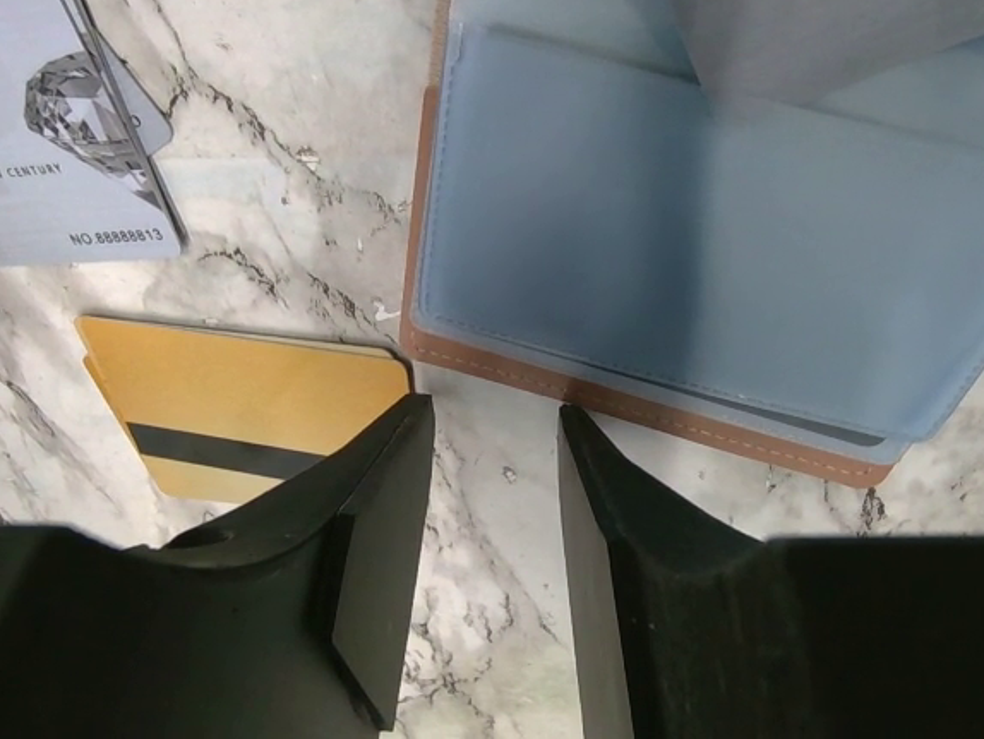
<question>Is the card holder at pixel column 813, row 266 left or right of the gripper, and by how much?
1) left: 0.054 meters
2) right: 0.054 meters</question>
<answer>2</answer>
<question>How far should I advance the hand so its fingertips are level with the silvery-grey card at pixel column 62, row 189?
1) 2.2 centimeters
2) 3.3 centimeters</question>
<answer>2</answer>
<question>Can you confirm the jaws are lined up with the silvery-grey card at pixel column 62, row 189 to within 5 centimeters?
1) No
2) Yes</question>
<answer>1</answer>
